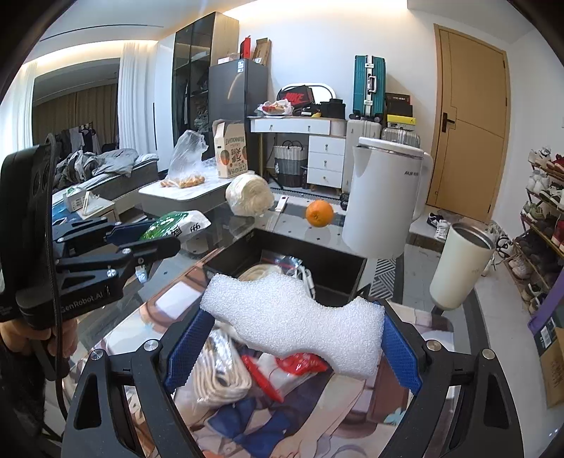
**Question:** nearer the camera? the red packet @ <293, 365> or the black bin @ <307, 254>
**Answer:** red packet

**Question:** nearer the camera? pixel <425, 195> or pixel <262, 108>
**Answer:** pixel <425, 195>

**Question:** nearer the camera? pixel <439, 287> or pixel <134, 190>
**Answer:** pixel <439, 287>

**Question:** nearer the camera? pixel <145, 332> or pixel <244, 106>
**Answer:** pixel <145, 332>

**Question:** Need depth of pixel <208, 179> from the camera. Answer in inches. Number only.
**Answer:** 46.5

**Question:** How long would a straight line from pixel <145, 332> to pixel <425, 195> be? Answer in inches. Number only.
**Answer:** 23.5

**Question:** From the red packet @ <293, 365>, how far is the black bin @ <307, 254>? Answer in inches. Number only.
**Answer:** 6.3

